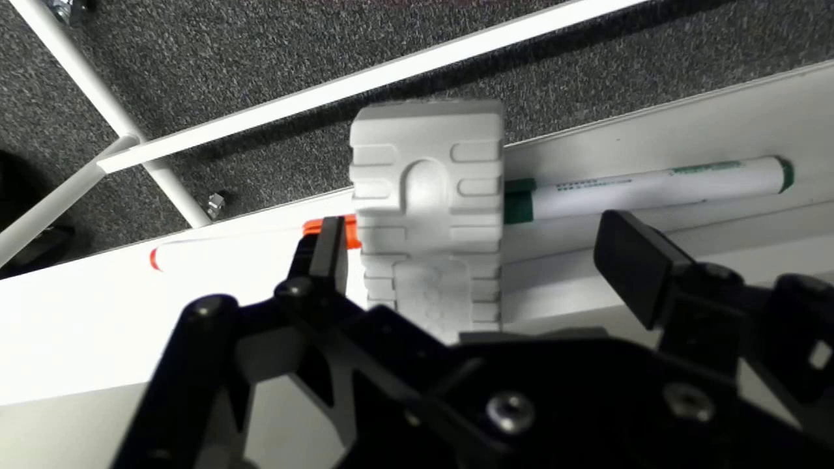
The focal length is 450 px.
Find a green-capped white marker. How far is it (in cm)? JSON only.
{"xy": [760, 176], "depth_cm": 19.2}
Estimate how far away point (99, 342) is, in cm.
30.8
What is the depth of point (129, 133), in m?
0.86
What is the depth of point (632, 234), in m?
0.15
